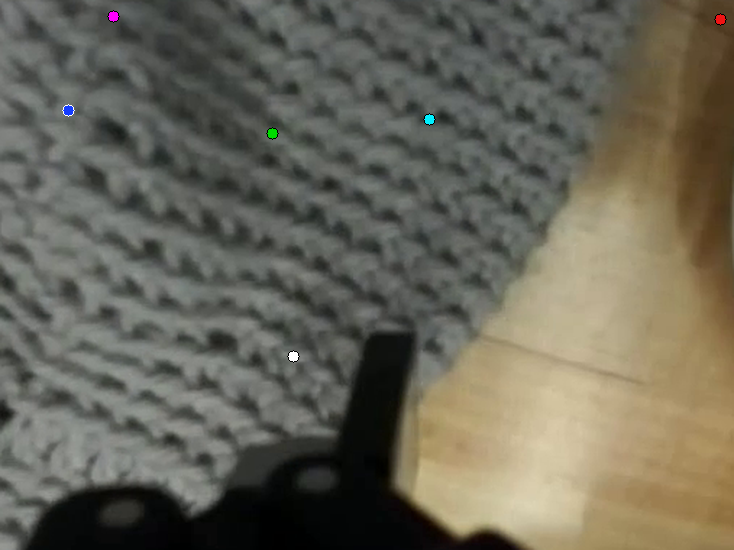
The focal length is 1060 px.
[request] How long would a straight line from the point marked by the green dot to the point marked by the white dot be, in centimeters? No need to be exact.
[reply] Around 4cm
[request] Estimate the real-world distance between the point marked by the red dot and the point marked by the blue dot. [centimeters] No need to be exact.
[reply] Around 11cm
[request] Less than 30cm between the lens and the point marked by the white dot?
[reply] Yes
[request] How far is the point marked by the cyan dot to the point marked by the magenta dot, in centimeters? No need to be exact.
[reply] Around 5cm
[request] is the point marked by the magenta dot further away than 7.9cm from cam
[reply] Yes
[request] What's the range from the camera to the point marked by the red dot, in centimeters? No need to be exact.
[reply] Around 18cm
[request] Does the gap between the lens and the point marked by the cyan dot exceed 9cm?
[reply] Yes
